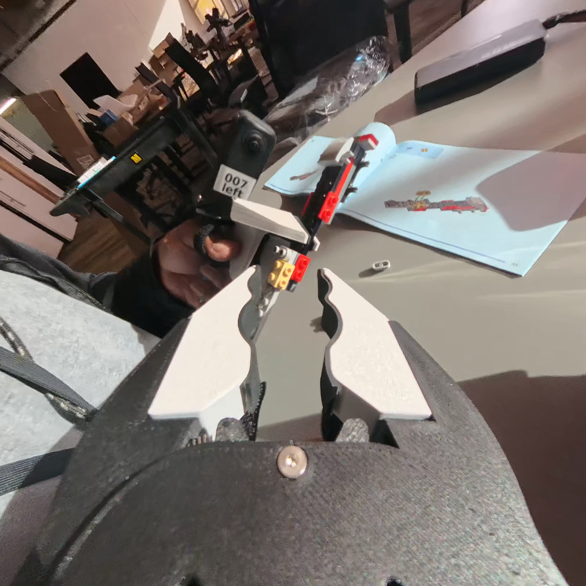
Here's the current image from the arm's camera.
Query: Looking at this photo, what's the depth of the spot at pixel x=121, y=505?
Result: 4.4 centimeters, roughly.
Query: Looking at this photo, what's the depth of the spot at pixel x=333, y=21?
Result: 93.8 centimeters, roughly.
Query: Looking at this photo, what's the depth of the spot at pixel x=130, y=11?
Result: 425.2 centimeters, roughly.
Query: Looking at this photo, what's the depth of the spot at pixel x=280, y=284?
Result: 14.4 centimeters, roughly.
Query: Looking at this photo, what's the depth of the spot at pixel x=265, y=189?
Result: 42.4 centimeters, roughly.
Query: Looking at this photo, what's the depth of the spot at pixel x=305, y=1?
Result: 93.7 centimeters, roughly.
